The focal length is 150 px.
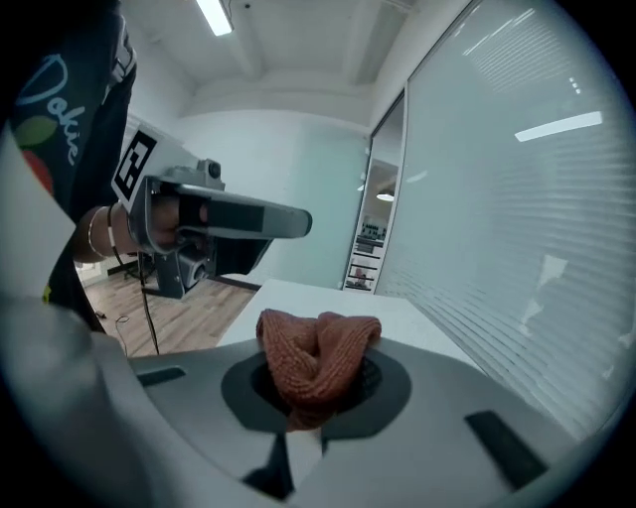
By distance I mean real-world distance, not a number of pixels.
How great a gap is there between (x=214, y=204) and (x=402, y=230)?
2.844 ft

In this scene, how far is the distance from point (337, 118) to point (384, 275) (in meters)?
1.904

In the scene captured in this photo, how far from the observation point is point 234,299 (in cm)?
172.6

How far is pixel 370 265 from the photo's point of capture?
2286mm

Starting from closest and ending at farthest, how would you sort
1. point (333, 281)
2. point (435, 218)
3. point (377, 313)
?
point (377, 313)
point (435, 218)
point (333, 281)

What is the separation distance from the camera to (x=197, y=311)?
1.315 m

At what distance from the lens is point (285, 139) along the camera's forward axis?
1.532m

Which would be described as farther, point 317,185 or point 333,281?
point 333,281

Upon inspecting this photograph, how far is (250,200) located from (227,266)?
0.091 meters

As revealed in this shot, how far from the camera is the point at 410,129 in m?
0.707

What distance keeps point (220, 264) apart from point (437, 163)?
2.770 ft

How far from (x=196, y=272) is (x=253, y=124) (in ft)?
7.403

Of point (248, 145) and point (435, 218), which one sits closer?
point (435, 218)

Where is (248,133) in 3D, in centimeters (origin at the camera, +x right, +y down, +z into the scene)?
(-90.0, -151.1, 149.7)

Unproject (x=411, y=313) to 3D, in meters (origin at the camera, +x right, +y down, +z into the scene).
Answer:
(0.347, 0.230, 0.492)

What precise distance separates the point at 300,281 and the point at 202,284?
4.887 feet

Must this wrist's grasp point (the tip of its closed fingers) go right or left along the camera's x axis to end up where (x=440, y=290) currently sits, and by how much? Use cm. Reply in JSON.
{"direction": "right", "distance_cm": 44.8}

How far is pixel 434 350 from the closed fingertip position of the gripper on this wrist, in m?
0.407

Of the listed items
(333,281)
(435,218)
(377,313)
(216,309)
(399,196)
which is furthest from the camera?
(333,281)

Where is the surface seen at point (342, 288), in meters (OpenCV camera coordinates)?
(0.302, 0.487, 1.979)

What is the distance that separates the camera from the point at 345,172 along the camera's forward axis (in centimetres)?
163.5

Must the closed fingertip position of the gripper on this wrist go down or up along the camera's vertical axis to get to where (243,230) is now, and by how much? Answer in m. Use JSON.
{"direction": "up", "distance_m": 0.069}

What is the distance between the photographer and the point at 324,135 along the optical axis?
1527mm

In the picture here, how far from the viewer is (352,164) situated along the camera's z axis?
161.2 centimetres

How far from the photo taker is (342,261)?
6.223 ft

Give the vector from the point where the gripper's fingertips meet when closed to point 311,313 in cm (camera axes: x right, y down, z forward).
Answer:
(-1.7, 11.7, 29.5)

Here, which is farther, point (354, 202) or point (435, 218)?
point (354, 202)
